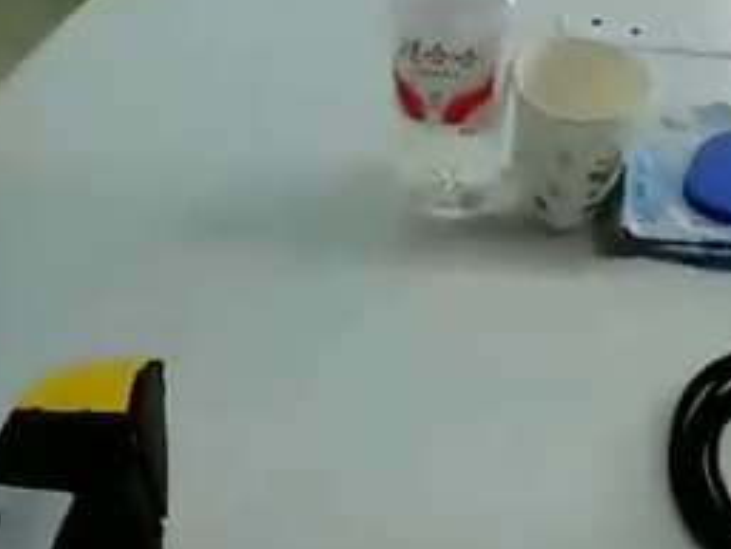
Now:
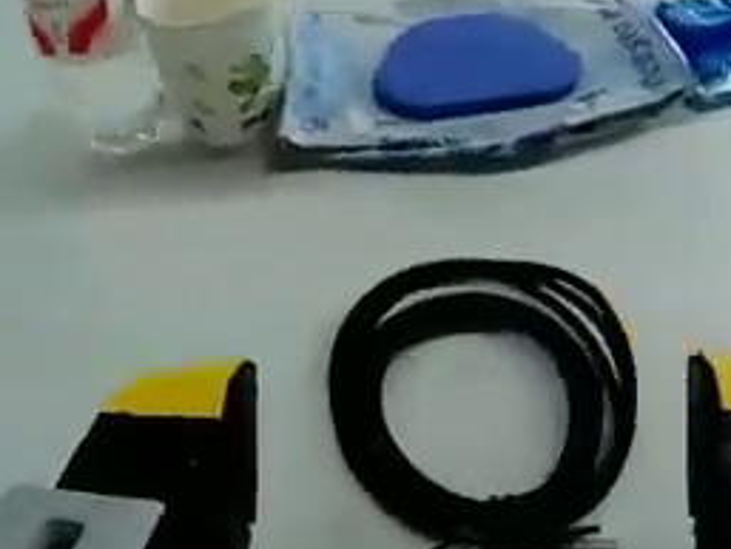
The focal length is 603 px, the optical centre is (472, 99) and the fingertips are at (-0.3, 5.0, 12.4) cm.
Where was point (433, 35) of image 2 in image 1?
[730, 147]
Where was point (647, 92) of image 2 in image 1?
out of view
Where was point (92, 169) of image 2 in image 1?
[420, 228]
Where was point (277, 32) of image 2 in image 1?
[635, 133]
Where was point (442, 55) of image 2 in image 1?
out of view
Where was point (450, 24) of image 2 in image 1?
out of view
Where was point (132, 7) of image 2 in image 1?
[513, 90]
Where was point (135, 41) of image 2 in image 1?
[500, 119]
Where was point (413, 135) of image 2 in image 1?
[725, 236]
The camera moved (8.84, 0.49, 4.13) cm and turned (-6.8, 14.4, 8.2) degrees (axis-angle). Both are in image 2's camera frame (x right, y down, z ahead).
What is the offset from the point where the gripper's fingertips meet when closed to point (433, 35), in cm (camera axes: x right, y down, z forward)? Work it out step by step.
Same point in image 1: (730, 147)
Lens distortion: too large to triangulate
Estimated depth ≈ 32.9 cm
Right of the camera = (x - centre x) × depth / focal length = (433 - 472) × 32.9 / 603 = -2.1 cm
Down from the camera = (y - centre y) × depth / focal length = (35 - 99) × 32.9 / 603 = -3.5 cm
From the fingertips = (right, down, depth) - fingertips = (-2.1, -3.5, 32.9) - (-0.3, 5.0, 12.4) = (-1.8, -8.5, 20.5) cm
Between the fingers? no
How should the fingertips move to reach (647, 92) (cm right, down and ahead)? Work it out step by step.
Same point in image 1: out of view, so can't triangulate
Estimated depth ≈ 30.6 cm
Right of the camera ≈ 9.1 cm
Down from the camera ≈ -0.4 cm
From the fingertips = (right, down, depth) - fingertips = (9.1, -0.4, 30.6) - (-0.3, 5.0, 12.4) = (9.4, -5.4, 18.2) cm
Between the fingers? no
